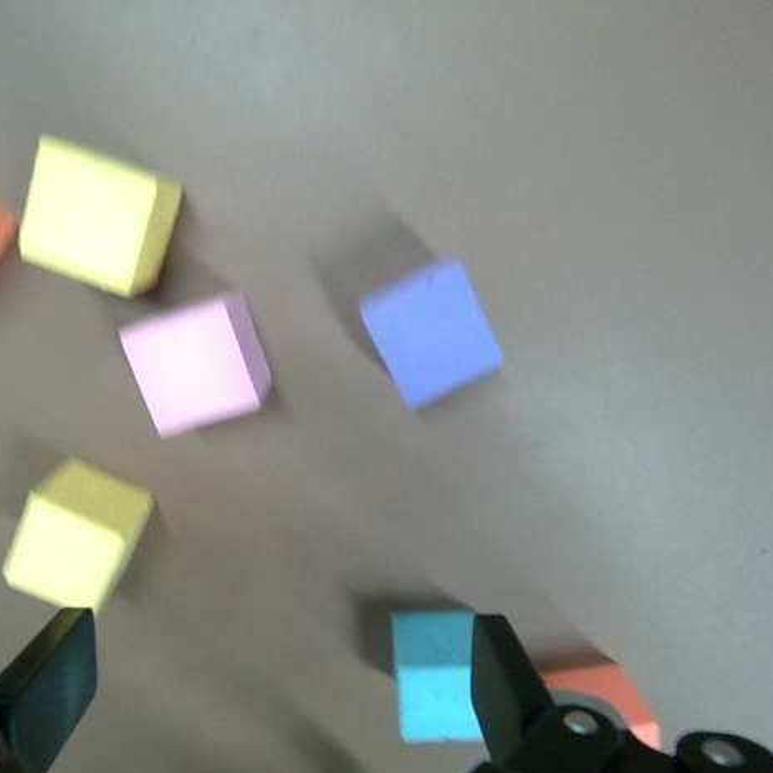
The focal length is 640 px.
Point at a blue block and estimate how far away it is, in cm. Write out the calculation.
Location: (427, 326)
Edge pixels: (405, 278), (459, 386)
Span in pixels = √((459 − 405)² + (386 − 278)²) = 121 px
True span ≈ 6.6 cm
Distance = focal length × true span / span in pixels = 640 × 6.6 / 121 = 34.9 cm
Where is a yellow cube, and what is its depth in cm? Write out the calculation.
Location: (100, 214)
Edge pixels: (76, 276), (115, 159)
Span in pixels = √((115 − 76)² + (276 − 159)²) = 123 px
True span ≈ 6.5 cm
Distance = focal length × true span / span in pixels = 640 × 6.5 / 123 = 33.8 cm
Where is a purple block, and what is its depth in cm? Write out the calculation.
Location: (196, 356)
Edge pixels: (180, 308), (215, 420)
Span in pixels = √((215 − 180)² + (420 − 308)²) = 117 px
True span ≈ 6.5 cm
Distance = focal length × true span / span in pixels = 640 × 6.5 / 117 = 35.6 cm
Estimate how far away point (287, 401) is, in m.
0.421
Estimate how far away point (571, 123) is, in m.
0.368
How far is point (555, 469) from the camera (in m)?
0.430
